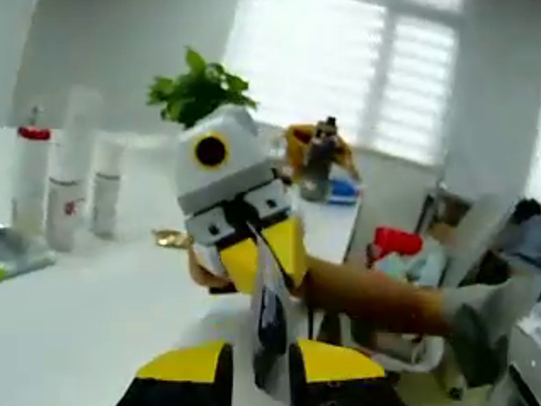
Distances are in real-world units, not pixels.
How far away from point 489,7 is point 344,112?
1455mm

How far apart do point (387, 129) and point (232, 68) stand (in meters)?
1.232

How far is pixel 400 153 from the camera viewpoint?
2.403 m

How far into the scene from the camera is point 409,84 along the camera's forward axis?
7.617ft

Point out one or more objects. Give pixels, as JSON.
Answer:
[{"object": "tall white-blinded window", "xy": [371, 46]}]

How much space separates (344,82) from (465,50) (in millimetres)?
957

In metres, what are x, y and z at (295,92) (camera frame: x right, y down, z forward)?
(0.183, -0.793, 2.517)

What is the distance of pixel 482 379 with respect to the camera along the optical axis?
33.3 cm

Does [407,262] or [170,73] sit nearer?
[407,262]

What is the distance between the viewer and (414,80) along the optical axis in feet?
7.571

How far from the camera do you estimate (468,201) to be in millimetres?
2198

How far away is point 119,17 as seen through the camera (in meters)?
2.755

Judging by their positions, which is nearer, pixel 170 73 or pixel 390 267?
pixel 390 267

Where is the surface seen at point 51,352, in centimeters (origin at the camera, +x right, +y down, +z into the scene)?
(-15.7, 11.3, 21.3)

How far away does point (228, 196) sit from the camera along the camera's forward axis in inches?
10.86

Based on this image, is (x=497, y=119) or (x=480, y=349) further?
(x=497, y=119)

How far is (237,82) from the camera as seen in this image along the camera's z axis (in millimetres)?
1160

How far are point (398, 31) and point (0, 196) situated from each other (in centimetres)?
258.6
